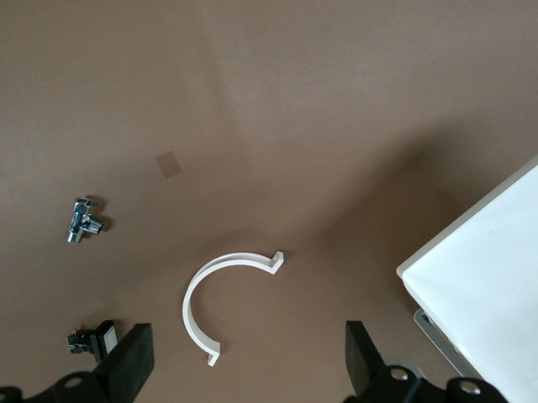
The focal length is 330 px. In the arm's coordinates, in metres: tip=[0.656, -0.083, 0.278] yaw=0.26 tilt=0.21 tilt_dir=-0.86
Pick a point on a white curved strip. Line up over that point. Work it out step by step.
White curved strip: pixel (256, 260)
Where the gripper would land: (244, 195)
Offset right in the image ≈ 0.013 m
Offset up in the image ≈ -0.091 m
Image right, in the arm's axes = (cos(yaw), sin(yaw)) = (cos(0.26), sin(0.26)) = (0.966, 0.257)
Image up, in the arm's axes = (-sin(yaw), cos(yaw)) = (-0.257, 0.966)
Move = offset right × image right + offset up × image up = 0.013 × (0.966, 0.257) + (-0.091) × (-0.257, 0.966) = (0.036, -0.085) m
Goal = tip + move = (0.656, -0.083) + (0.036, -0.085) = (0.692, -0.168) m
Length of the move = √(0.036² + (-0.085)²) = 0.092 m
Lined up to begin with (within 0.02 m)? 0.092 ≥ 0.02, so no
